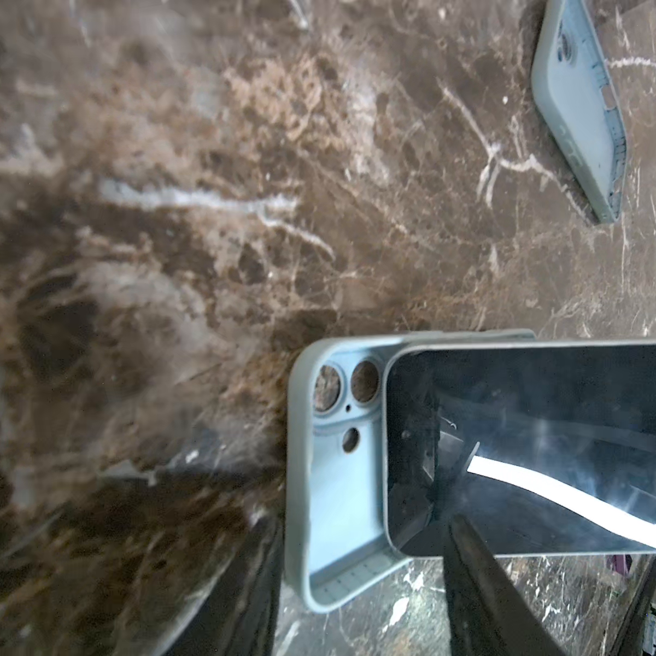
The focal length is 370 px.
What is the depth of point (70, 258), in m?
0.073
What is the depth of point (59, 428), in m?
0.073
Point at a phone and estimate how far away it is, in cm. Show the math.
Location: (532, 433)
Edge pixels: (607, 342), (610, 552)
Apparent size = sqrt((610 - 607)^2 + (552 - 342)^2) = 210 px
Physical size: about 7.0 cm
Distance = focal length * physical size / apparent size = 370 * 7.0 / 210 = 12.3 cm
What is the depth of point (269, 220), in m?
0.102
